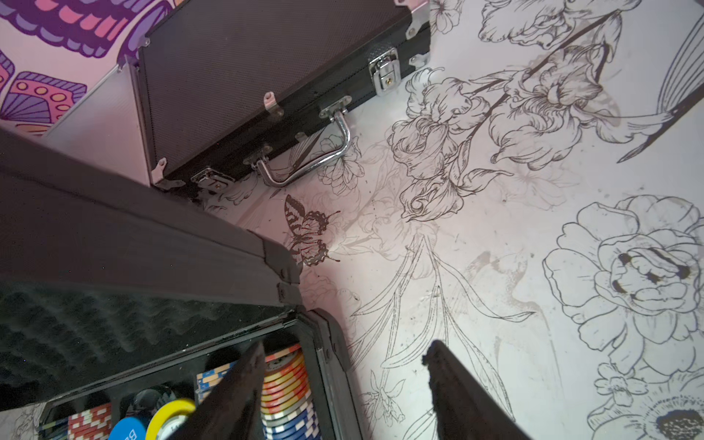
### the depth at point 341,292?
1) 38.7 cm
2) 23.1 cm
2

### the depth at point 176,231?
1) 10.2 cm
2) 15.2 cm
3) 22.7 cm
1

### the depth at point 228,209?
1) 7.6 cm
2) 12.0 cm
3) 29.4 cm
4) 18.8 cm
3

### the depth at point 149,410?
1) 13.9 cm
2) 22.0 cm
2

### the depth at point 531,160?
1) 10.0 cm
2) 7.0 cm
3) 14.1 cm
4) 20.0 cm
4

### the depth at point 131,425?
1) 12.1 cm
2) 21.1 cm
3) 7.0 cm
2

